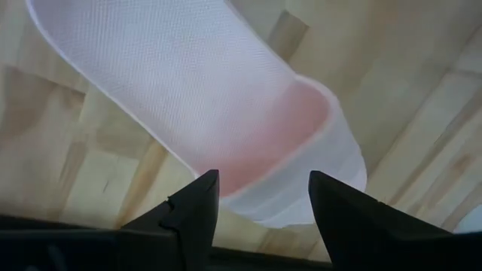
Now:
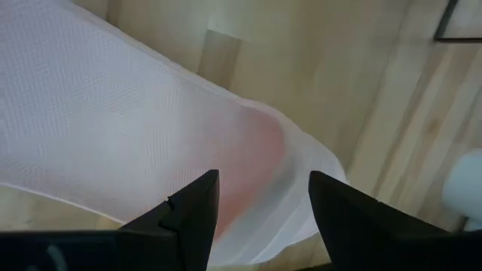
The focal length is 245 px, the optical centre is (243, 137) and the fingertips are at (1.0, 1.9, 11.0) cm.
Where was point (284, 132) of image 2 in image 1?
[327, 112]
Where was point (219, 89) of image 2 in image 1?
[280, 59]
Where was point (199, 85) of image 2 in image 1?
[264, 49]
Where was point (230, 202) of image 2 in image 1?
[251, 167]
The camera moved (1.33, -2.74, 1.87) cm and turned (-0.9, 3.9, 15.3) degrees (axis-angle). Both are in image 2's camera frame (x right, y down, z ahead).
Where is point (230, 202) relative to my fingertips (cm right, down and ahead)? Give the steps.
Same point in image 1: (251, 167)
Lens distortion: small
With the camera's turn undone = (251, 167) rotated by (0.9, -3.9, -15.3) degrees = (242, 162)
Shift in y = 162 − 202 = -40 px
Pixels from centre = 162 − 137 = 25 px
Depth = (focal length × move down − pixels from centre × move ahead) ÷ shift = (245 × (-2.74) − 25 × 1.87) ÷ (-40) = (-671.3 − 46.75) ÷ (-40) = -718.05 ÷ (-40) = 18.0 cm
Right of the camera = (x − centre x) × depth ÷ focal length = (230 − 243) × 18.0 ÷ 245 = -1.0 cm
Down from the camera = (y − centre y) × depth ÷ focal length = (202 − 137) × 18.0 ÷ 245 = 4.8 cm
Offset = (right, down, depth) − fingertips = (-1.0, 4.8, 18.0) − (1.0, 1.9, 11.0) = (-2.0, 2.9, 7.0) cm
If I closed now, would that point be between the fingertips? no
